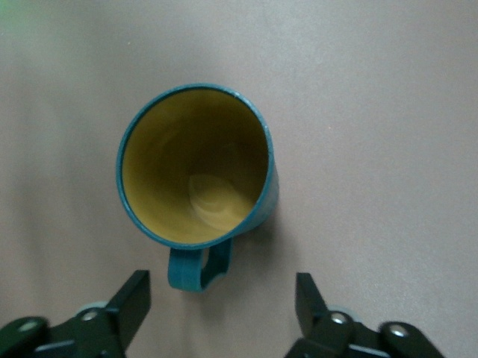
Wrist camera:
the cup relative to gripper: 0.025 meters to the left, then 0.056 meters up, then 0.076 meters forward
